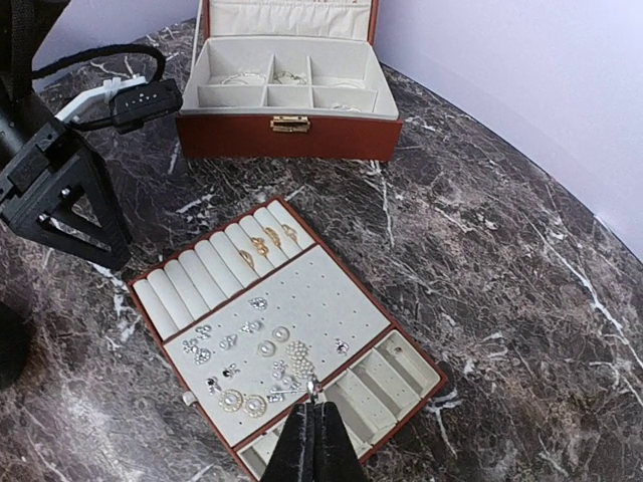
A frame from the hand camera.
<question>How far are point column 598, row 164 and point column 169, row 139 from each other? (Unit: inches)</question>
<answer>22.6 in.</answer>
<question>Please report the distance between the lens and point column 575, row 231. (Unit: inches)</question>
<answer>14.1 in.</answer>
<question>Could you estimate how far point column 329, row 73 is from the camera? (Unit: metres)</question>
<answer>0.448 m.</answer>
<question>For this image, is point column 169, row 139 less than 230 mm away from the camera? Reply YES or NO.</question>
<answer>NO.</answer>
